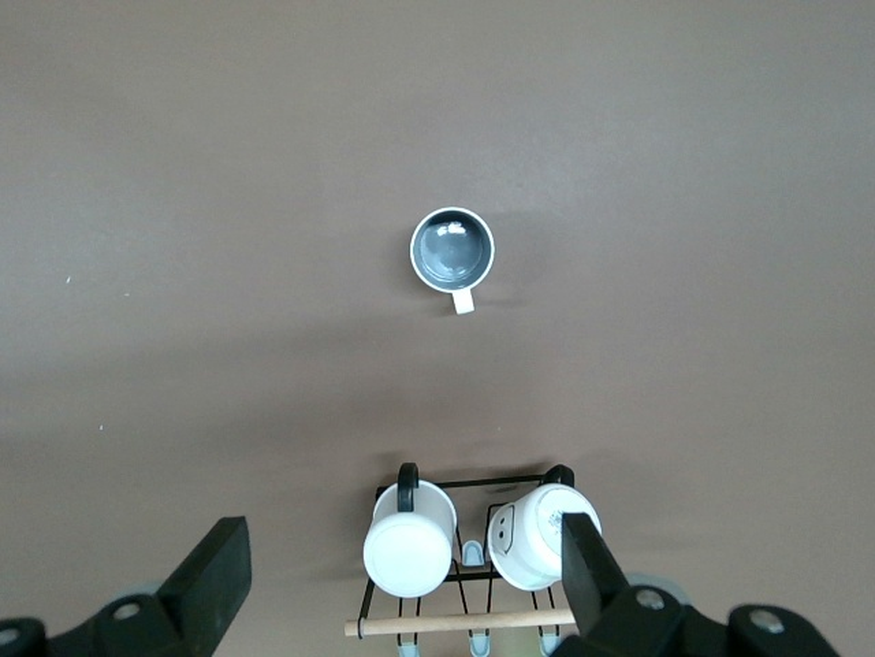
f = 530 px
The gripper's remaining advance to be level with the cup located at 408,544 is 31.6 centimeters.
